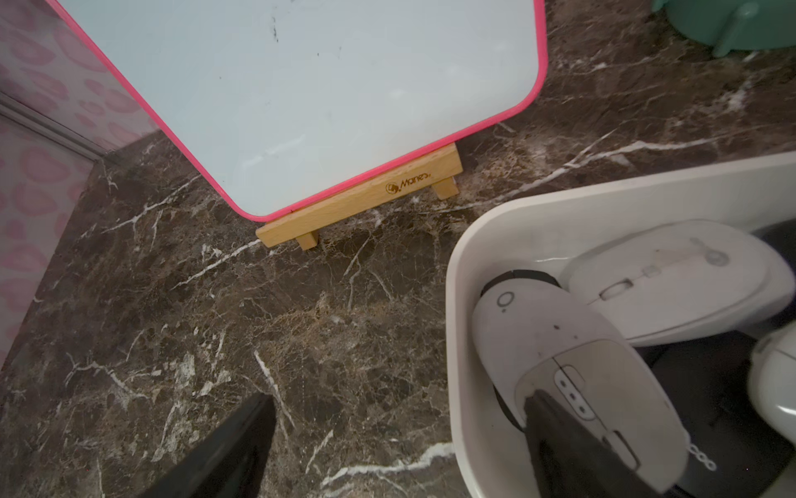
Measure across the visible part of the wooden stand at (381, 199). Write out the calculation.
True size ≈ 16.5 cm
Endpoints: (288, 240), (461, 165)
Apparent size = √((461 - 288)² + (240 - 165)²) = 189 px
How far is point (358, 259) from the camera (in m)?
0.28
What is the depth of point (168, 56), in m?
0.20
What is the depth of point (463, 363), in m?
0.16
